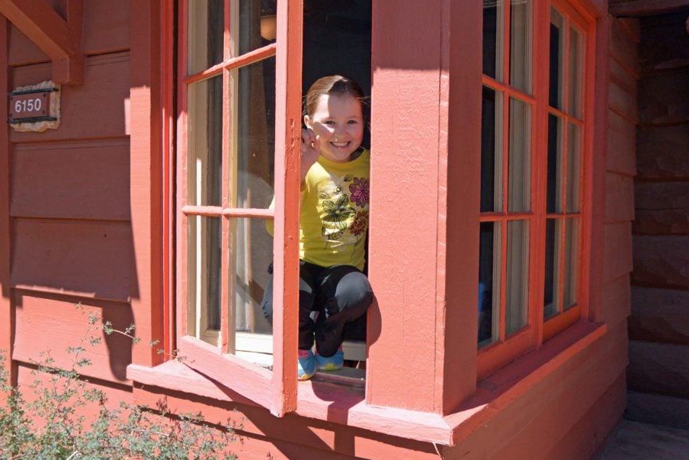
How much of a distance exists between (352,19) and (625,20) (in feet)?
4.81

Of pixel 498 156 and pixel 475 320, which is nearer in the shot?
pixel 475 320

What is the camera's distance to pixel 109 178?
2.70 meters

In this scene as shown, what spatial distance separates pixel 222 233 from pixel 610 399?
2648 mm

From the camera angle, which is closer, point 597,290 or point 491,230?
point 491,230

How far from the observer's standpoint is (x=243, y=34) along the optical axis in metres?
2.20

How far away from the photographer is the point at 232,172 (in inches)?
87.4

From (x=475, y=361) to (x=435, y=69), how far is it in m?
0.87

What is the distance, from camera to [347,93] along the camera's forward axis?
2.42 metres

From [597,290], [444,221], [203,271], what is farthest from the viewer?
[597,290]

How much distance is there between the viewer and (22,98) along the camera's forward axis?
2895 millimetres

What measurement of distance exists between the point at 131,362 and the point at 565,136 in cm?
209

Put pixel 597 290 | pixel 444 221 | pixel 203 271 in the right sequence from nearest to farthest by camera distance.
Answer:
pixel 444 221
pixel 203 271
pixel 597 290

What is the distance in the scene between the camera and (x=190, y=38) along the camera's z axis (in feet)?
8.17

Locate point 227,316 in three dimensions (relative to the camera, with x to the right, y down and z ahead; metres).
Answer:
(-0.36, 0.27, 2.23)

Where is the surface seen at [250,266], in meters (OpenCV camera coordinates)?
(-0.30, 0.11, 2.26)

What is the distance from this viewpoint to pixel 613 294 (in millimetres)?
3826

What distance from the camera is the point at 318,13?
392 centimetres

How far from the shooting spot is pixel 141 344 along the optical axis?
256 cm

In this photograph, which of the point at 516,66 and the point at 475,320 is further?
the point at 516,66

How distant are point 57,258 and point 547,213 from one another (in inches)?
79.6

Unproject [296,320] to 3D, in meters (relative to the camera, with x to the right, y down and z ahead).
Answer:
(-0.12, 0.23, 1.83)

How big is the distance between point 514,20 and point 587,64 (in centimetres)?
103
